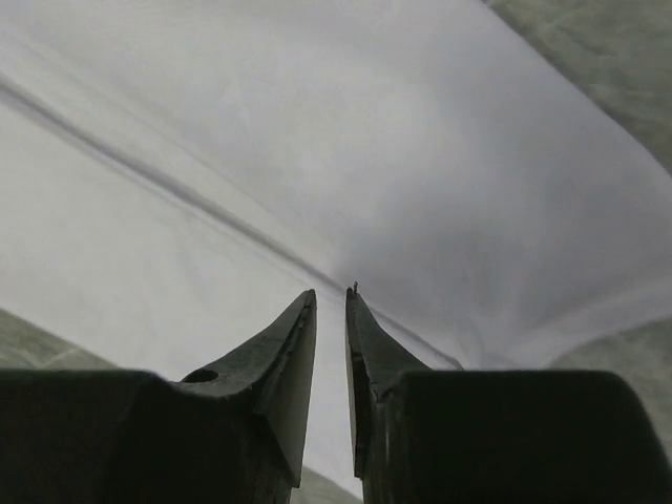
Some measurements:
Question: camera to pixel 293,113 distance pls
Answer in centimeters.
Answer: 14.0 centimeters

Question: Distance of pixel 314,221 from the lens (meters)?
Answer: 0.162 meters

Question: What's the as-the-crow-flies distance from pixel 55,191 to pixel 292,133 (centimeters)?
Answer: 10.5 centimeters

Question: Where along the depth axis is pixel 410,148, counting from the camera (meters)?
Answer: 0.142 meters

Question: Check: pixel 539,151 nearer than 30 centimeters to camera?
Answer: yes

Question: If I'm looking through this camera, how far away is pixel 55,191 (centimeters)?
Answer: 16.8 centimeters

